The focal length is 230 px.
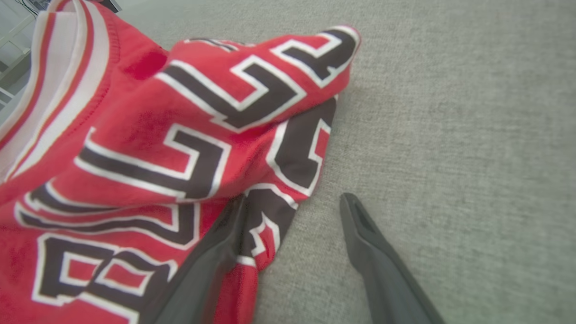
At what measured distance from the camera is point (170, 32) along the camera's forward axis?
0.224 m

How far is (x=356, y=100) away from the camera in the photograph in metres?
0.119

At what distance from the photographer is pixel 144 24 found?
0.852 feet

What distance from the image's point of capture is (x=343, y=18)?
0.148 meters

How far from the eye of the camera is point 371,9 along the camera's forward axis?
14.4 cm

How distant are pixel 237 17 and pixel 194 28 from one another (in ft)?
0.148

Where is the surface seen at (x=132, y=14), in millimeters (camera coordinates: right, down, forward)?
(-197, -187, 300)

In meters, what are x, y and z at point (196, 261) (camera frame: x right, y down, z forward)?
(-0.028, 0.030, 0.069)

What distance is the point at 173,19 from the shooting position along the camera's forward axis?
23.6cm

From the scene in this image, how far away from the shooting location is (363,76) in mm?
124

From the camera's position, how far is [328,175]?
4.06 inches

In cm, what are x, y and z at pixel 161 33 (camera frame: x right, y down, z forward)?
(-12.2, -12.4, 23.0)

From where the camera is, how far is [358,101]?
0.118 metres
